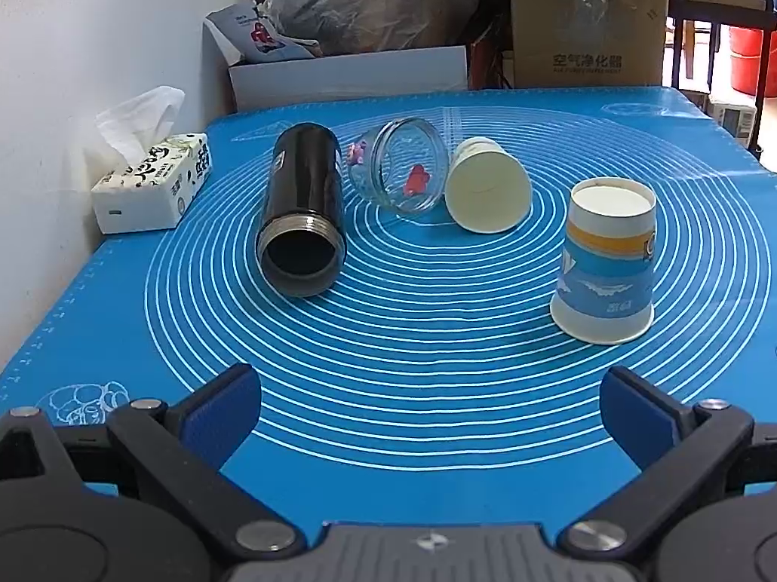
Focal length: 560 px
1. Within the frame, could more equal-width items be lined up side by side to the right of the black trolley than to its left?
no
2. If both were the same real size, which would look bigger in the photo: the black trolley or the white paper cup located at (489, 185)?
the white paper cup
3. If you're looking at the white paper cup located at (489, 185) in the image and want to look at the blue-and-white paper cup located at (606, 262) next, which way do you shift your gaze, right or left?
right
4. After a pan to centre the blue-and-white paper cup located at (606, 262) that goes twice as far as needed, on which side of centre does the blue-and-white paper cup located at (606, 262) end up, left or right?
left
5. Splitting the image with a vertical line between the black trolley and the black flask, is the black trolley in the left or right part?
right
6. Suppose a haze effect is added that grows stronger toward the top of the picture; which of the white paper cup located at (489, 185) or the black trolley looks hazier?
the black trolley
